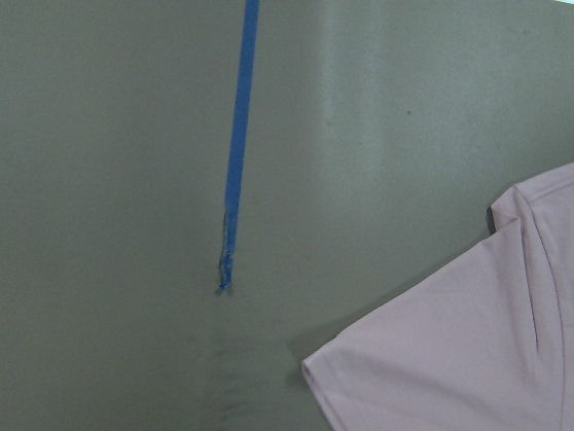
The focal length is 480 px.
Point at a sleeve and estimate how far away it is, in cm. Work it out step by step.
Location: (438, 391)
Opposite edges: (316, 352), (559, 352)
Apparent size = 559 − 316 = 243 px
Real size ≈ 17.9 cm
Depth = focal length × real size / apparent size = 480 × 17.9 / 243 = 35.4 cm
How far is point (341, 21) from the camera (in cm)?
36.8
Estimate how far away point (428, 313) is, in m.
0.338
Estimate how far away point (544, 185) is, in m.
0.370
